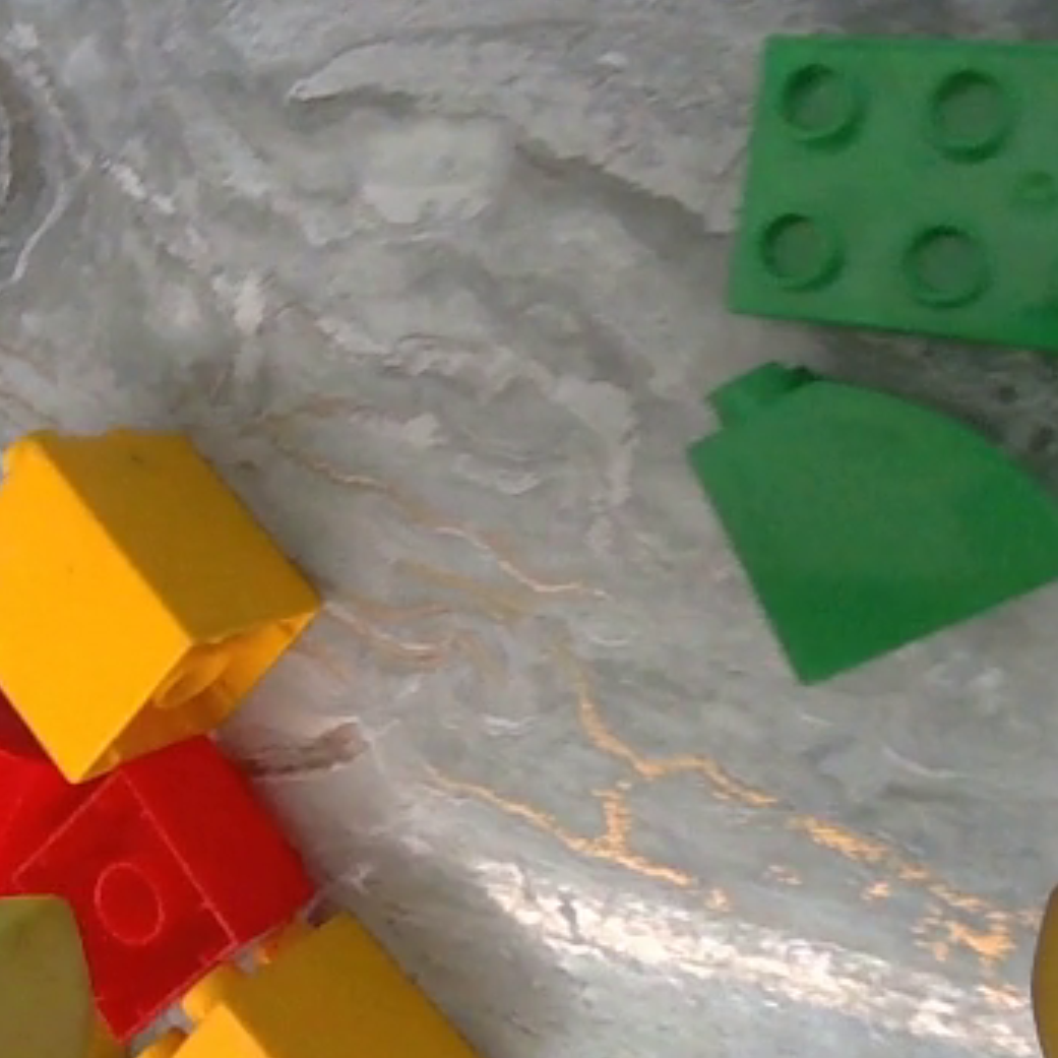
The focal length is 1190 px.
(1) Is the green wedge at pixel (867,513) neither right of the centre nor in the exact middle of the photo?
Solution: No
(2) Suppose the image is mirrored across its vertical midline. Is the green wedge at pixel (867,513) then right or left of centre?
Solution: Left
